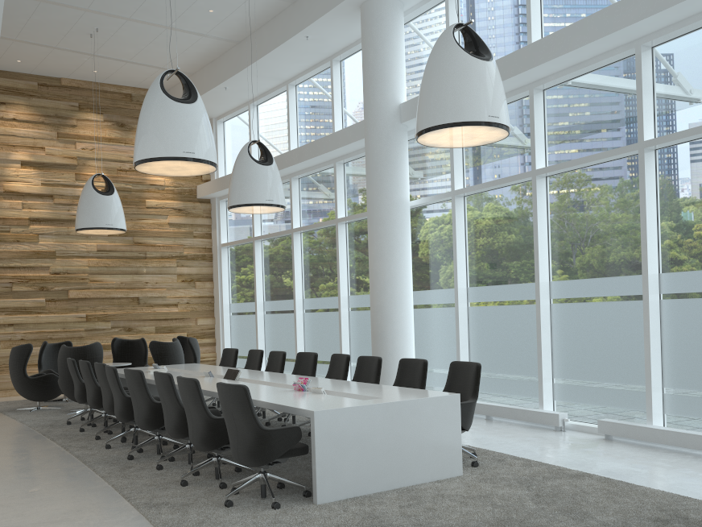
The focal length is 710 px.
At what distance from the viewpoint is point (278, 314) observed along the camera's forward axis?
49.4 ft

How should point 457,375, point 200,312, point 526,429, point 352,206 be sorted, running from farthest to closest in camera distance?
point 200,312 > point 352,206 > point 526,429 > point 457,375

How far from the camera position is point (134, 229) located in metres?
16.1

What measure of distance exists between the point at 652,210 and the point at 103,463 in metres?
6.35

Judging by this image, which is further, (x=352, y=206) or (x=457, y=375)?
(x=352, y=206)

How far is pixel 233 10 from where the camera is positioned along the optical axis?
41.0ft

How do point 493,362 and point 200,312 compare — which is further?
point 200,312

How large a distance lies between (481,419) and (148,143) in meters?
5.46

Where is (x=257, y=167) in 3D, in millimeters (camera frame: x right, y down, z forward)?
(-1373, -1401, 10593)

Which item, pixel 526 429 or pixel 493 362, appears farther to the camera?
pixel 493 362

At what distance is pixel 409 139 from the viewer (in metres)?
11.6

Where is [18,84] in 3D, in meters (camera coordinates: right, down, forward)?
(-6.88, -3.70, 15.13)

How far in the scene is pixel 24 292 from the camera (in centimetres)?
1484

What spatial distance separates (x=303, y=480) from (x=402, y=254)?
200 inches

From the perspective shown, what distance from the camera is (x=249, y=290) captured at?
16.1 metres

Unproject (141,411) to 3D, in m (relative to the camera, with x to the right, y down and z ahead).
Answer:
(-2.22, 1.56, 7.46)

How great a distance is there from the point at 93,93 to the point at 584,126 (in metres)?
11.3

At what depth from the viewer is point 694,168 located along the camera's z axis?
731cm

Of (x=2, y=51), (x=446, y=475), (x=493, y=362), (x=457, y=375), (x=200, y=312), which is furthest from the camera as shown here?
(x=200, y=312)

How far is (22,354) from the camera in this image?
1181cm

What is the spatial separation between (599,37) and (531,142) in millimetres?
1656

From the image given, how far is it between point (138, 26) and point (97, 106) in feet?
11.3

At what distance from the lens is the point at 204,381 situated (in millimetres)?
8314
